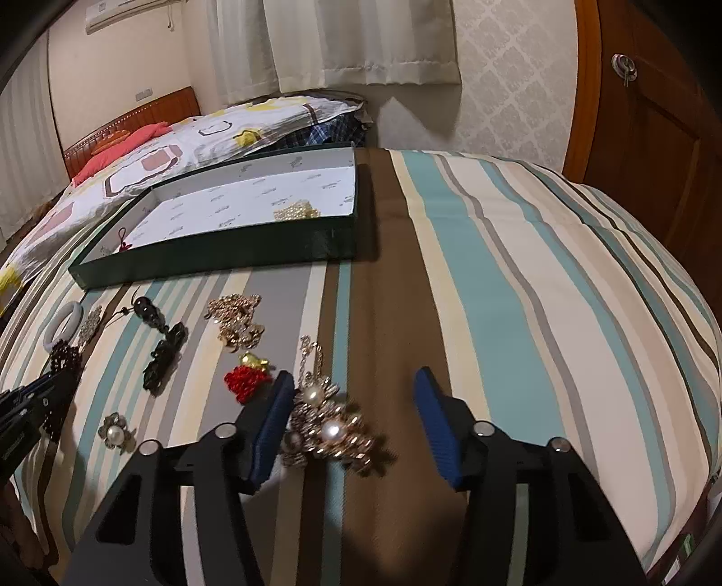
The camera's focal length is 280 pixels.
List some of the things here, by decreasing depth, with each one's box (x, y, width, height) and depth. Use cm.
red string pendant: [224, 366, 48, 38]; 12.0 cm
silver pearl brooch: [282, 336, 93, 137]; 10.1 cm

